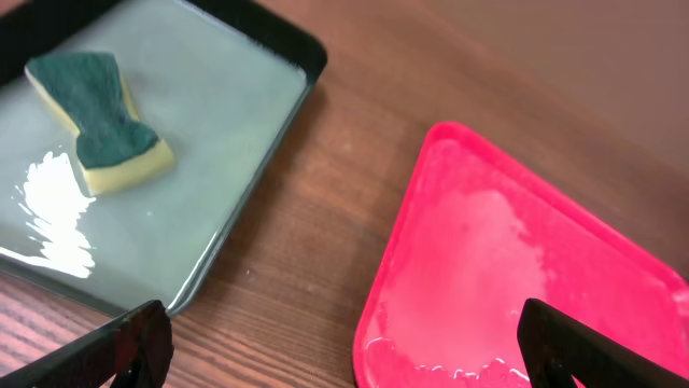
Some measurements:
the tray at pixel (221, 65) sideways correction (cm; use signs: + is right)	-11
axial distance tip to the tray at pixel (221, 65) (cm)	26
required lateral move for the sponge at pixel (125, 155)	left
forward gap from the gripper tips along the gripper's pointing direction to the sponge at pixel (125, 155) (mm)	133
